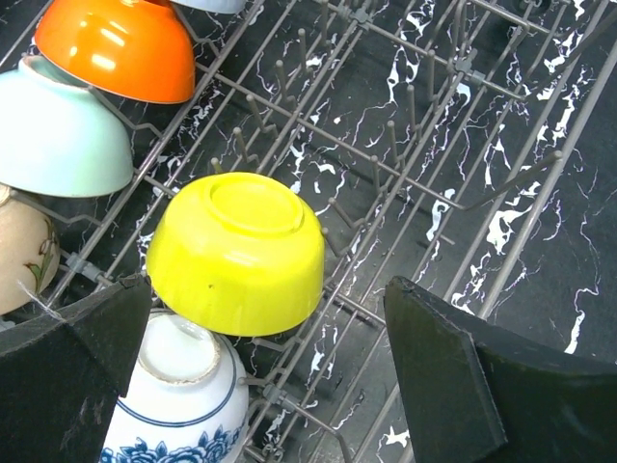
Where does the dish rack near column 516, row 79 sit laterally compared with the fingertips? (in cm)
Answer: 23.0 centimeters to the right
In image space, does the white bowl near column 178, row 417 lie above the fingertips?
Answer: no
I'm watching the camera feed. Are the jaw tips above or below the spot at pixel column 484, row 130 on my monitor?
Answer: below
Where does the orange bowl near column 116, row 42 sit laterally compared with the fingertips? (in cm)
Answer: 10.4 centimeters to the left
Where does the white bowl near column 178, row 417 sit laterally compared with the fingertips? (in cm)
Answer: 4.6 centimeters to the left
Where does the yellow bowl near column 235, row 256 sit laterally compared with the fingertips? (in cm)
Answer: 1.8 centimeters to the left
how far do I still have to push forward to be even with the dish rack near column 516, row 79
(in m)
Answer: about 0.280 meters
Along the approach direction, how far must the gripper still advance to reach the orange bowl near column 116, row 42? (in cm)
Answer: about 19.7 centimeters
